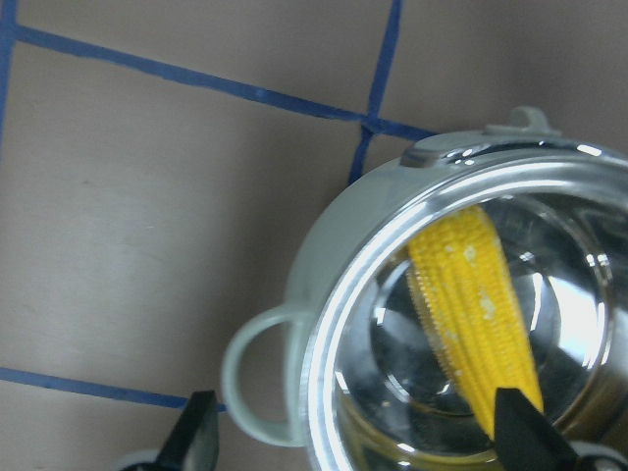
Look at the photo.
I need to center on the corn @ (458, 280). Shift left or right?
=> Right.
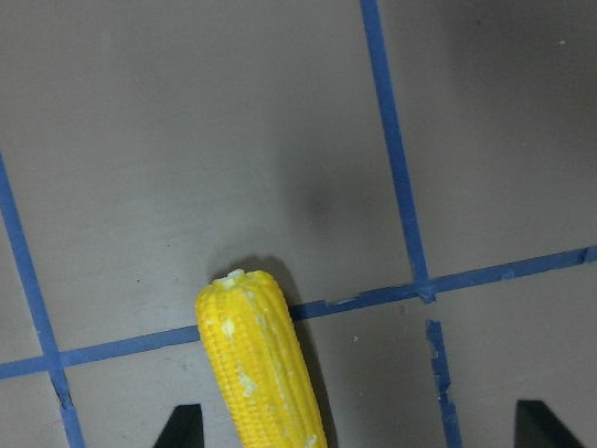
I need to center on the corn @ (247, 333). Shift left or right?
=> Left.
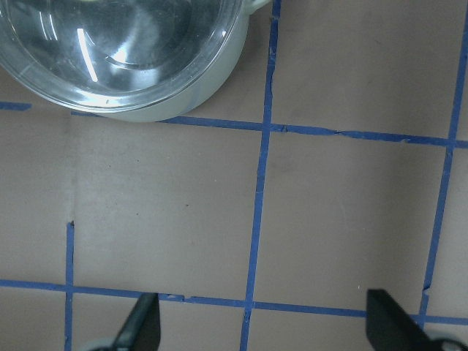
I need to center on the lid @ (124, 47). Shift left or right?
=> Left.
